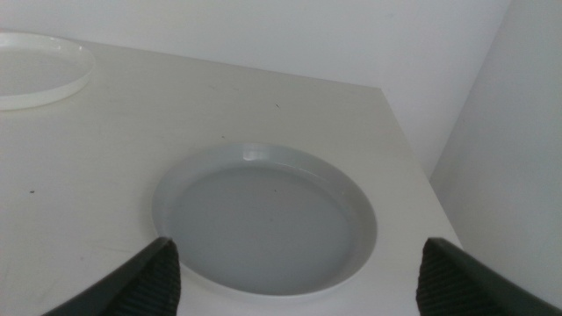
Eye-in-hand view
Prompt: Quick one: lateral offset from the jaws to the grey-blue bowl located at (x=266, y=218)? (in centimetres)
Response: Left 2.0 centimetres.

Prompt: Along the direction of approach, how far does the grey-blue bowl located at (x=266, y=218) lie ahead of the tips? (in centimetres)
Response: 20.2 centimetres.

